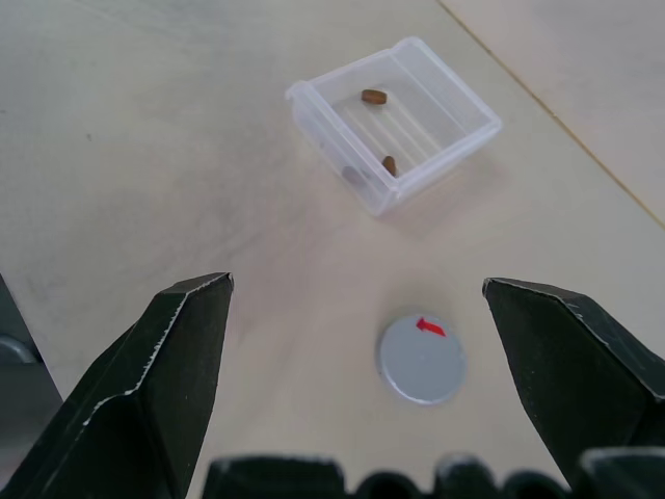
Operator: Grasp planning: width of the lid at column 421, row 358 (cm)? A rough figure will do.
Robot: That'd be about 5 centimetres.
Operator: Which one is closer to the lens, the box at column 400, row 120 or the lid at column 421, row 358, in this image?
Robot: The lid is nearer.
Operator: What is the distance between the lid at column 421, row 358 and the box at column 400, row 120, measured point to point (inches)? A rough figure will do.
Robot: Roughly 7 inches.
